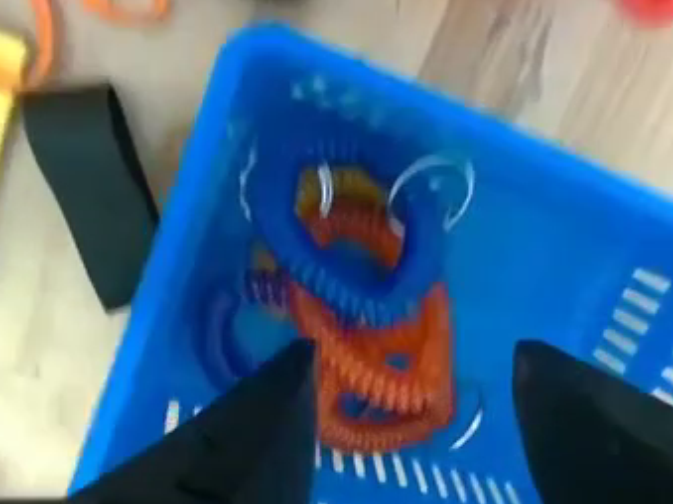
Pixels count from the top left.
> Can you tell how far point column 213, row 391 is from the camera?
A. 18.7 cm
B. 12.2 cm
A.
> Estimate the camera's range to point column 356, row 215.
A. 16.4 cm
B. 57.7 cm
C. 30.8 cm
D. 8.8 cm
A.
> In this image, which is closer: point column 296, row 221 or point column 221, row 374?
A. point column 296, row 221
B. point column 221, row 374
A.
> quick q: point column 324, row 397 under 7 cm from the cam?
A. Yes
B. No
B.
